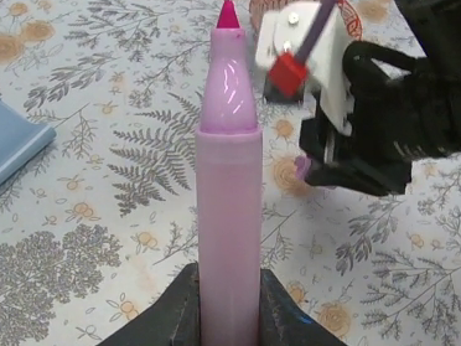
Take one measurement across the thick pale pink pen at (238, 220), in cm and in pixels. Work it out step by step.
Physical span ≈ 1.4 cm
Endpoints: (198, 220), (260, 220)
Span in pixels = 260 − 198 = 62 px
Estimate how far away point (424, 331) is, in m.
0.408
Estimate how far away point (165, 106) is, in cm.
47.5
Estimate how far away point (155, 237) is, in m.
0.408
